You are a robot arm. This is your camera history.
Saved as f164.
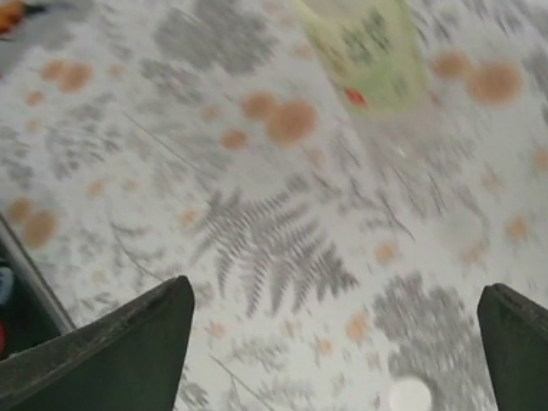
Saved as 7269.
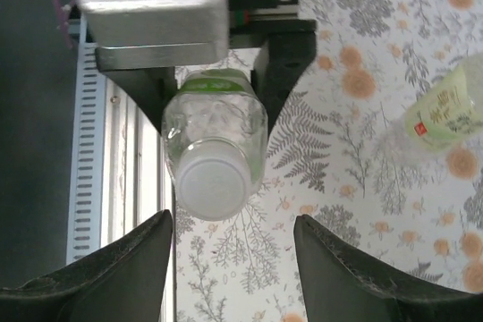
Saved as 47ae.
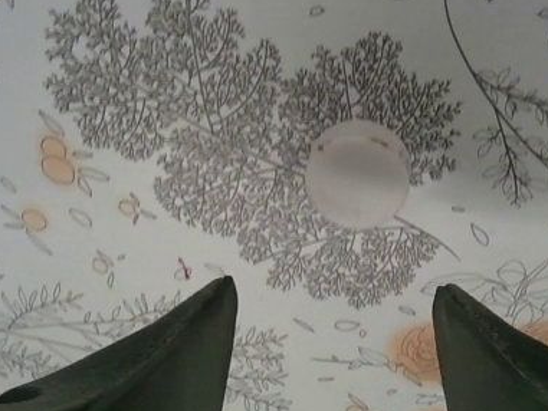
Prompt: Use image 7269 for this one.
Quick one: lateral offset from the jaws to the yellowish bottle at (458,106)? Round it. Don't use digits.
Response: Right by twenty centimetres.

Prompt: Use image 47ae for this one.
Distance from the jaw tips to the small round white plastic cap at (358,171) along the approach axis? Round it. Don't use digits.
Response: Four centimetres.

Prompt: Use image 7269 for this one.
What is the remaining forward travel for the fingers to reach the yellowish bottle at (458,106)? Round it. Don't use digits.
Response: Seventeen centimetres.

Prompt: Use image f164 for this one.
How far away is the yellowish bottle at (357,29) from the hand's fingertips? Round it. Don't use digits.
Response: Twenty centimetres.

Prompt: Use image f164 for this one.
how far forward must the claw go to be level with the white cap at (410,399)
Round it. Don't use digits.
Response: Six centimetres.

